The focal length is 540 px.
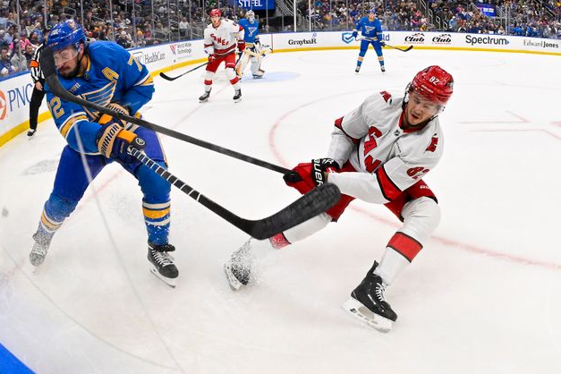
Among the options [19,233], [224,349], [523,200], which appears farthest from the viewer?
[523,200]

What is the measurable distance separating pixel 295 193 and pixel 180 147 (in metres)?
1.73

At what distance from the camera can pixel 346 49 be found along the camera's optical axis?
16.4m

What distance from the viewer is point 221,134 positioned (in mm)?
5758

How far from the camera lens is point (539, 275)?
2712 mm

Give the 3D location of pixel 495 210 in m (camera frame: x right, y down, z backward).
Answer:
(1.42, 0.16, -3.58)

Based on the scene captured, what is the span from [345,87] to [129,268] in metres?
7.01

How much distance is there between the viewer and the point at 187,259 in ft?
9.16

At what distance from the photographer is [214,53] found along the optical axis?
7807 mm

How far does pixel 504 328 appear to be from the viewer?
7.39ft

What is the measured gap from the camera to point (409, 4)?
19.6 metres

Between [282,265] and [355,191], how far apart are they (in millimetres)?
724

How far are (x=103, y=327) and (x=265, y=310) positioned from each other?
0.67m

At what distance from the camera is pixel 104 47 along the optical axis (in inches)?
98.1

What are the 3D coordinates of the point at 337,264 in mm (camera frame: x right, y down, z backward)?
(298, 404, -2807)

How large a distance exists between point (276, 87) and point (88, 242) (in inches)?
256

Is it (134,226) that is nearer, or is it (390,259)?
(390,259)

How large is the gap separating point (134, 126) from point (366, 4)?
58.1 feet

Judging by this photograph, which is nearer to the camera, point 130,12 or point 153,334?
point 153,334

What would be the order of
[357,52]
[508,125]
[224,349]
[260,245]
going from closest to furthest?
[224,349] < [260,245] < [508,125] < [357,52]

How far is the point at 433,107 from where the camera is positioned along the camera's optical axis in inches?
83.5

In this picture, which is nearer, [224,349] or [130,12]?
[224,349]

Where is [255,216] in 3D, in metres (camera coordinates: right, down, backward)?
(-0.17, 0.19, -3.55)
